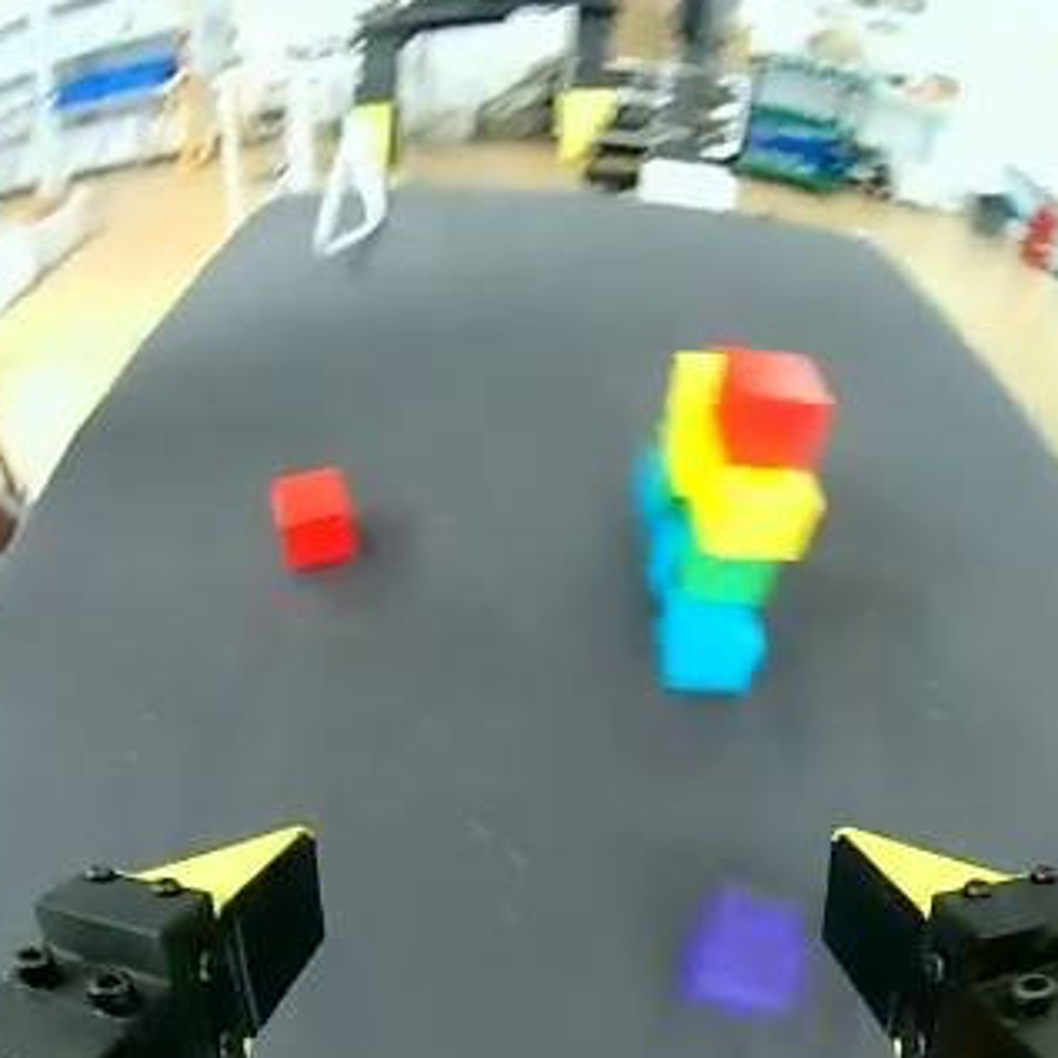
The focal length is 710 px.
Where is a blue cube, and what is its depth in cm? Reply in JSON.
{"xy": [715, 642], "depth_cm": 26.2}
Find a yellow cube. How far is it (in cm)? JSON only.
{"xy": [759, 515], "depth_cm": 23.1}
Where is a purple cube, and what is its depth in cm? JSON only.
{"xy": [745, 949], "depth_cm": 18.1}
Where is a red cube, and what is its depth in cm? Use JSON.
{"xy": [315, 515], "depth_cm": 27.9}
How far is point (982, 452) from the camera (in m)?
0.423
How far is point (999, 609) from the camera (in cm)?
32.6
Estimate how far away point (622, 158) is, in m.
3.170
